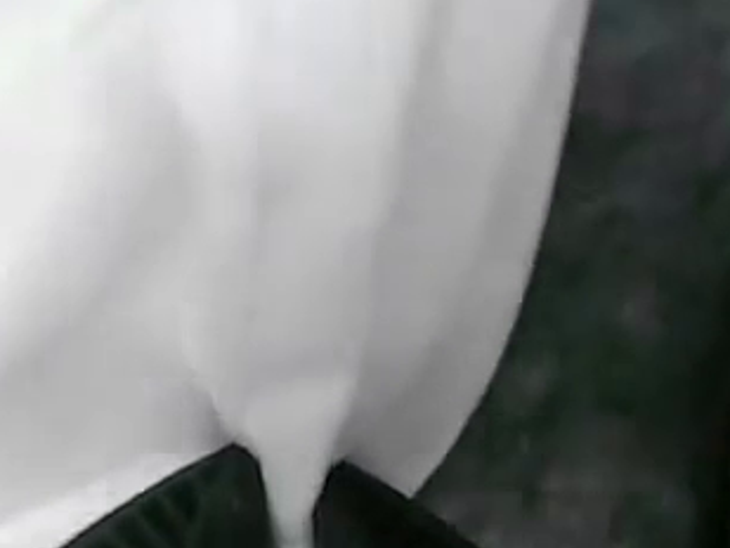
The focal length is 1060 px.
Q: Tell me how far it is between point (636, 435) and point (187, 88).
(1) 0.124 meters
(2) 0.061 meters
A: 2
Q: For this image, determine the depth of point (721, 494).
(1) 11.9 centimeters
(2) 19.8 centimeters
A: 1
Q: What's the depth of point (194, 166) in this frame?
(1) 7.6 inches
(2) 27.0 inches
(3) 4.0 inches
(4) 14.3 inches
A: 3
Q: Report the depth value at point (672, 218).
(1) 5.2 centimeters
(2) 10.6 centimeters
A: 2
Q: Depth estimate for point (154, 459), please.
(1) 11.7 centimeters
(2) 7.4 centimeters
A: 1
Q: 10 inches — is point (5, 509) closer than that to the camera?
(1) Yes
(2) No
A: 1
